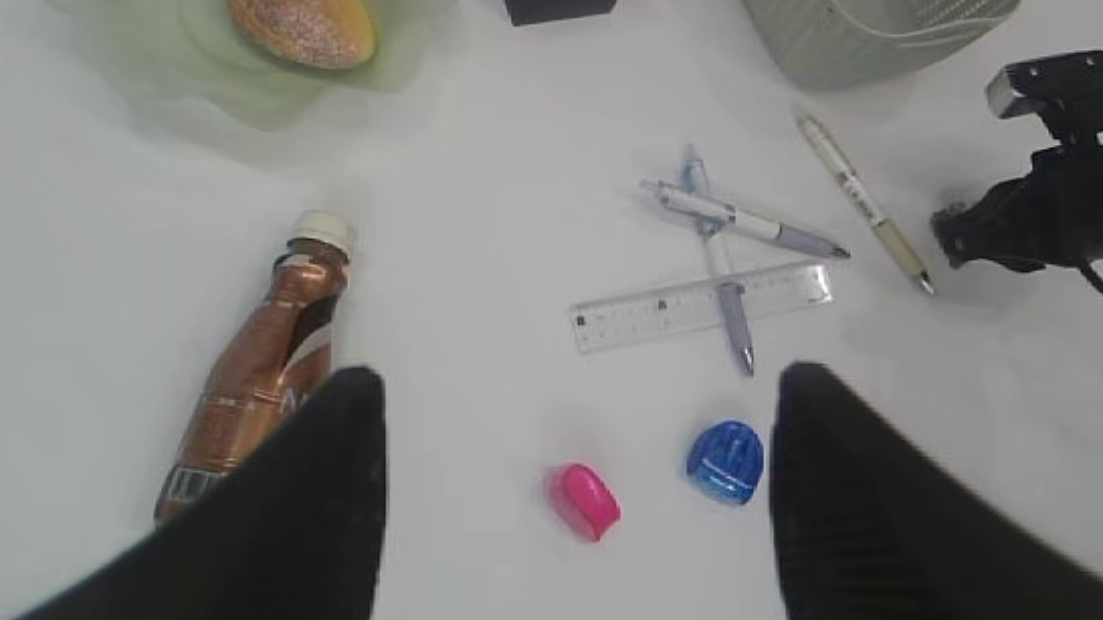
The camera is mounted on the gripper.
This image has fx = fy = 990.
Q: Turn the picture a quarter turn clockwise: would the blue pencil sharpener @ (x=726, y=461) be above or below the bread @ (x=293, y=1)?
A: Below.
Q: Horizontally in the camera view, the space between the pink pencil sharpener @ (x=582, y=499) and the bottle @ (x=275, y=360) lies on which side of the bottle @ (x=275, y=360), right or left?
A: Right.
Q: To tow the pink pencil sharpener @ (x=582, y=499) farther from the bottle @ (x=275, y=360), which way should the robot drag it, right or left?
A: Right.
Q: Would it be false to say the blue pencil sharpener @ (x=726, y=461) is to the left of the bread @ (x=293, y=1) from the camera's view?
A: Yes.
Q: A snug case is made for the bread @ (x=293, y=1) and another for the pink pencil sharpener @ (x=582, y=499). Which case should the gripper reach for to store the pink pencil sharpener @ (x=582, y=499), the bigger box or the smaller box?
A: The smaller box.
